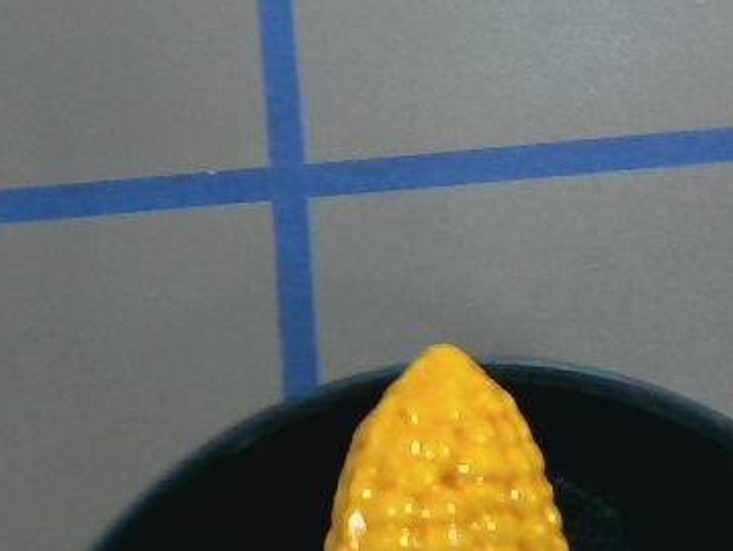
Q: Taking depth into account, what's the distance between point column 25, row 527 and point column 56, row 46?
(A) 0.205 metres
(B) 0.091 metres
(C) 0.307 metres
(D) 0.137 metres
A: (D)
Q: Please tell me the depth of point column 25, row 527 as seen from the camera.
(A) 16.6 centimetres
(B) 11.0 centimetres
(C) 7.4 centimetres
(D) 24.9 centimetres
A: (D)
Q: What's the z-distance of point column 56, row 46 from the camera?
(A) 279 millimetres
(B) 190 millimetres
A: (A)
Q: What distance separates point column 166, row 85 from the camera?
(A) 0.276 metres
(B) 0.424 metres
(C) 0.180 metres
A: (A)
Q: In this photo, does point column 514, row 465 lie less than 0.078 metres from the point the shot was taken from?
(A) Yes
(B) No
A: (B)
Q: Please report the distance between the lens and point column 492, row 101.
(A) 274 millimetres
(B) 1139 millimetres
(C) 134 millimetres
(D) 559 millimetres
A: (A)
